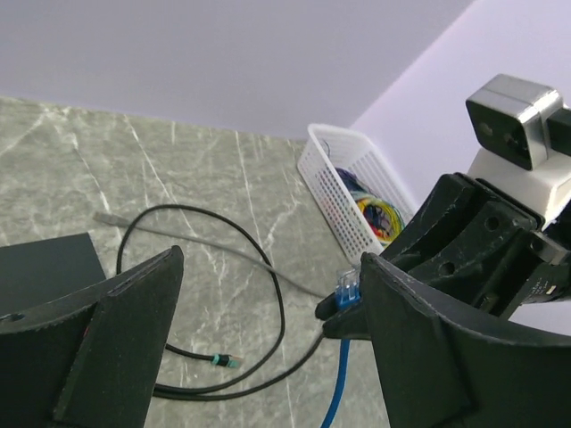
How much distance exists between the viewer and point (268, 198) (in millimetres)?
712

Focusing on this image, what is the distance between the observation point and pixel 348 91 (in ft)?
2.747

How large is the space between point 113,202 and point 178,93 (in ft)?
0.801

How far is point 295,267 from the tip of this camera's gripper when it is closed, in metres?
0.504

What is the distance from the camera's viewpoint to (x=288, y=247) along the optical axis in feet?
2.177

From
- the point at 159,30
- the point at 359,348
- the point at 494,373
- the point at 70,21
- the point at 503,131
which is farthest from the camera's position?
the point at 359,348

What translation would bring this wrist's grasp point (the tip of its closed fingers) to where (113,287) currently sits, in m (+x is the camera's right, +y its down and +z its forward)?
(-0.043, 0.003, -0.051)

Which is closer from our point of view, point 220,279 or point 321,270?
point 220,279

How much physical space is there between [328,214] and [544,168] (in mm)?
594

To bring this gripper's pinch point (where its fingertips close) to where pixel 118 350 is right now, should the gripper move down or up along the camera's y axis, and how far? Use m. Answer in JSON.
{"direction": "down", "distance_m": 0.019}

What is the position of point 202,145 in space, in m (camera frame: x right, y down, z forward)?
(-0.159, -0.138, 0.682)

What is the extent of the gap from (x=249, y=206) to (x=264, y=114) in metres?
0.239

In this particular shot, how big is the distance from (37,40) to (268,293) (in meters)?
0.480

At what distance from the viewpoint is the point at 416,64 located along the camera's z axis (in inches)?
33.13

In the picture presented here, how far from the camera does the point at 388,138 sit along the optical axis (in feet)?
2.990

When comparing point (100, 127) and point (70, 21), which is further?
point (100, 127)

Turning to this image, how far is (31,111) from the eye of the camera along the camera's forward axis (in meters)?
0.501

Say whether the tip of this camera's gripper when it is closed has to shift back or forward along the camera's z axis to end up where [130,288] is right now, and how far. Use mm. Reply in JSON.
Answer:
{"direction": "back", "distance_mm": 49}

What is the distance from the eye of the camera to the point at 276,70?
67.9 centimetres

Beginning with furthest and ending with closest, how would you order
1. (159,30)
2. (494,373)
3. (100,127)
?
(100,127)
(159,30)
(494,373)

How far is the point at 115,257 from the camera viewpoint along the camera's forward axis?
455 millimetres

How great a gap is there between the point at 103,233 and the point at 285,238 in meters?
0.324

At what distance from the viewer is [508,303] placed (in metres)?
0.197

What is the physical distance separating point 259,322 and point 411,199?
537 millimetres

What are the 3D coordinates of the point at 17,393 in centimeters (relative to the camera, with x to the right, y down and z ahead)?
(-4.7, 3.2, 6.1)

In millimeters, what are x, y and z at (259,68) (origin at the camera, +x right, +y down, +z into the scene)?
(-47, -278, 653)

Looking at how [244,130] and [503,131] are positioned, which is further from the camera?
[244,130]
